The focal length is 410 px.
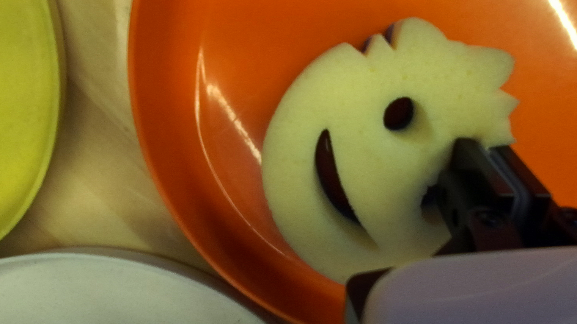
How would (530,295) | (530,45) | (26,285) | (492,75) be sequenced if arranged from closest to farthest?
(530,295)
(492,75)
(530,45)
(26,285)

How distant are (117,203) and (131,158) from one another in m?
0.026

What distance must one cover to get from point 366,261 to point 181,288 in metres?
0.107

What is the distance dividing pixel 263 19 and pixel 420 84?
0.073 meters

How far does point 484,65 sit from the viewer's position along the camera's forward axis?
0.467 ft

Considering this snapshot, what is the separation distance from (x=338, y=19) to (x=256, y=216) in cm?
10.0

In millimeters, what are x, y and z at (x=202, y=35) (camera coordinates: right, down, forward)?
(-37, -54, 178)

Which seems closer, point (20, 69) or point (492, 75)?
point (492, 75)

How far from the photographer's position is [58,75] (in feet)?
0.547

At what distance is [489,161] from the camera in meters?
0.130

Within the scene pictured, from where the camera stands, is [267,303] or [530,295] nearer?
[530,295]

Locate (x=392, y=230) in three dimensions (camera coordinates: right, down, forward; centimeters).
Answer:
(4.3, 2.8, 16.2)

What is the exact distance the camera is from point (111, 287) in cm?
22.2

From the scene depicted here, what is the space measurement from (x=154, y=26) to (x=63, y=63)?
43mm

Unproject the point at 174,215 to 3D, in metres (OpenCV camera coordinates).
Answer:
(-0.050, 0.024, 0.182)

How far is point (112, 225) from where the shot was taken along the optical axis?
0.214 meters

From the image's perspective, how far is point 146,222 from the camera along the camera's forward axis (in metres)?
0.213

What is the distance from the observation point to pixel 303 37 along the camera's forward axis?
17.5cm

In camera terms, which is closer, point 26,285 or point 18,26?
point 18,26

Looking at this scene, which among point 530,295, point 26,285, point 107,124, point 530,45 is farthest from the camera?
point 26,285

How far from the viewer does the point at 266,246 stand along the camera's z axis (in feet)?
0.674

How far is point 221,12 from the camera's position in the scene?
0.572ft

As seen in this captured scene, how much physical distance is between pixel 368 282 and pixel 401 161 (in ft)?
0.218
